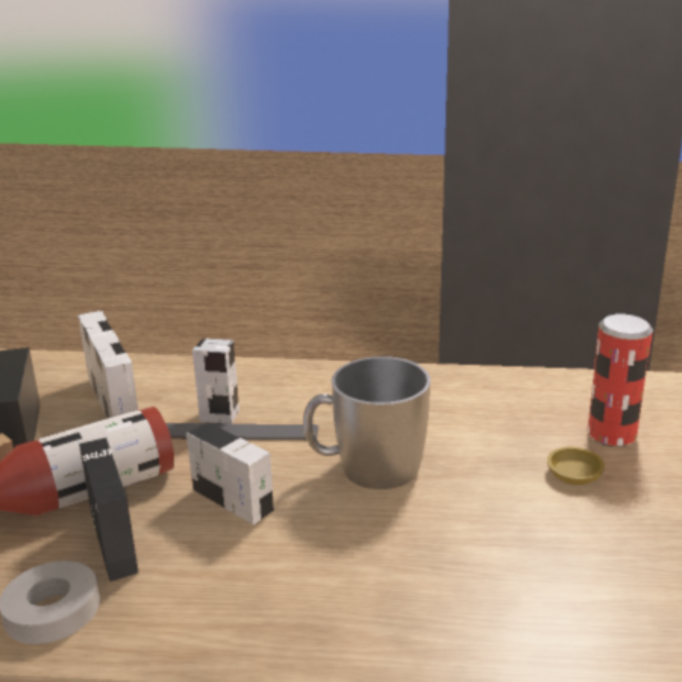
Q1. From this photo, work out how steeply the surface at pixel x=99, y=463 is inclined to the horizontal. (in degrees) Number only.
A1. 0

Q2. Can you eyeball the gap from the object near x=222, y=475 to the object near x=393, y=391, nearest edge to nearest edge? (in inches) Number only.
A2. 2.4

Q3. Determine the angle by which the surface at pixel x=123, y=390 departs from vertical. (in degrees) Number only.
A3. 0

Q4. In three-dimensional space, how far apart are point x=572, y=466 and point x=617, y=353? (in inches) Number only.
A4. 4.8

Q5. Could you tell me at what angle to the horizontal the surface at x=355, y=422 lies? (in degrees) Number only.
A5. 88

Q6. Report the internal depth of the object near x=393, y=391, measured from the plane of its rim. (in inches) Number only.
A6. 3.8

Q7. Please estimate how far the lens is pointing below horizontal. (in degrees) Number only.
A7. 26

